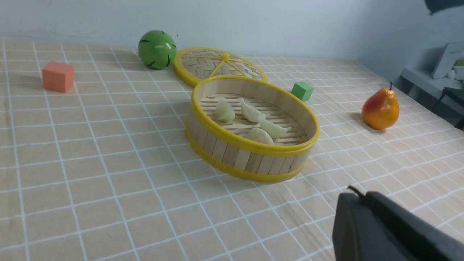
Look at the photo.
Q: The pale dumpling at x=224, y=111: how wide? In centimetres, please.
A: 3.4 centimeters
